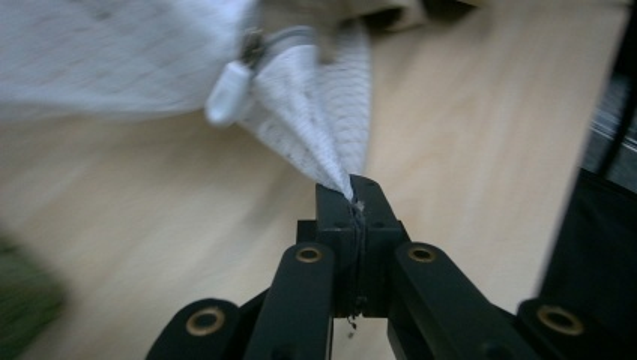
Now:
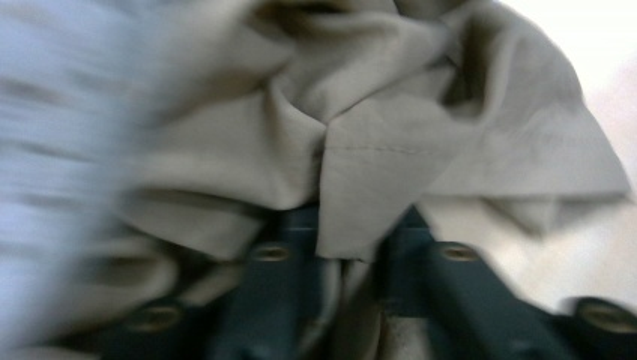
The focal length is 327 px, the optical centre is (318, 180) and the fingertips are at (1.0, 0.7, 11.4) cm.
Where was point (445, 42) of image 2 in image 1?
out of view
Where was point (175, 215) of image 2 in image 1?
[276, 14]
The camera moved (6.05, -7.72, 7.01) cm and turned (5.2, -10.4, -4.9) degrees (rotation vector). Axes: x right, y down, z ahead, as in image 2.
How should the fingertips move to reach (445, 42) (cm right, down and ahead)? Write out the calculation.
In image 1: out of view, so can't triangulate
Estimated depth: about 12.3 cm
Right of the camera = (x - centre x) * depth / focal length = (445 - 318) * 12.3 / 327 = 4.8 cm
Down from the camera = (y - centre y) * depth / focal length = (42 - 180) * 12.3 / 327 = -5.2 cm
From the fingertips = (right, down, depth) - fingertips = (4.8, -5.2, 12.3) - (1.0, 0.7, 11.4) = (3.8, -5.9, 0.9) cm
Between the fingers? no
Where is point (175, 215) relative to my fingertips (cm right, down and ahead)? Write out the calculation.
In image 1: (276, 14)
Lens distortion: small
With the camera's turn undone = (276, 14) rotated by (-5.2, 10.4, 4.9) degrees = (349, 50)
Parallax in x = 349 - 175 = 174 px
Pixels from centre = 349 - 318 = 31 px
Depth = (focal length * move right - pixels from centre * move ahead) / parallax = (327 * 6.05 - 31 * 7.01) / 174 = (1978.35 - 217.31) / 174 = 1761.04 / 174 = 10.1 cm
Right of the camera = (x - centre x) * depth / focal length = (175 - 318) * 10.1 / 327 = -4.4 cm
Down from the camera = (y - centre y) * depth / focal length = (215 - 180) * 10.1 / 327 = 1.1 cm
From the fingertips = (right, down, depth) - fingertips = (-4.4, 1.1, 10.1) - (1.0, 0.7, 11.4) = (-5.4, 0.4, -1.3) cm
Between the fingers? no
